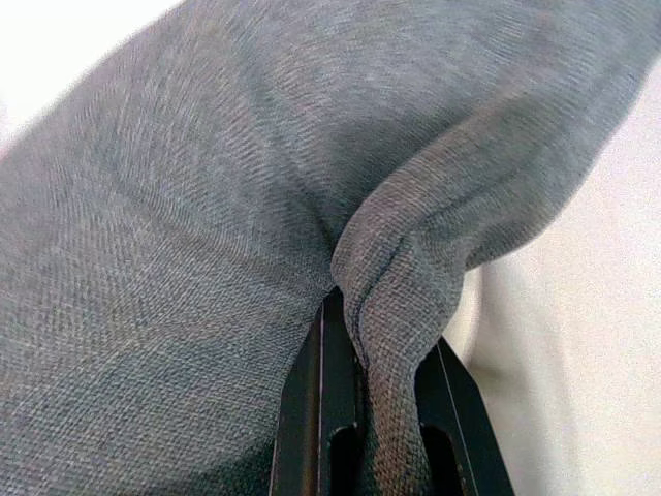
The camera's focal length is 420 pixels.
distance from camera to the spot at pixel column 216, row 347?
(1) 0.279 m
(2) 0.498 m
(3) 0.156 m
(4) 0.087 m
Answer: 4
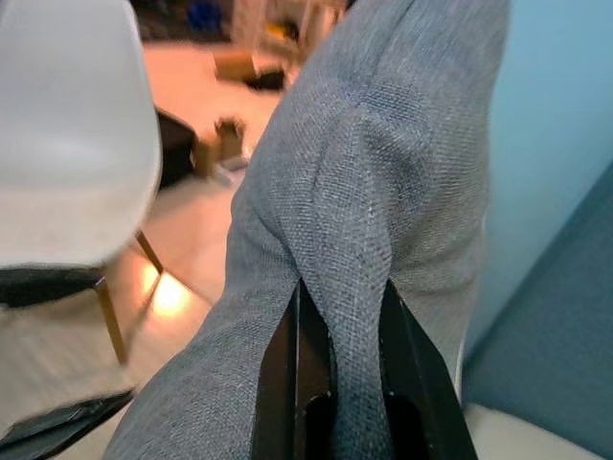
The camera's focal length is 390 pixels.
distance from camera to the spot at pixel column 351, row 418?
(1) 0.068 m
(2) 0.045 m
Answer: 1
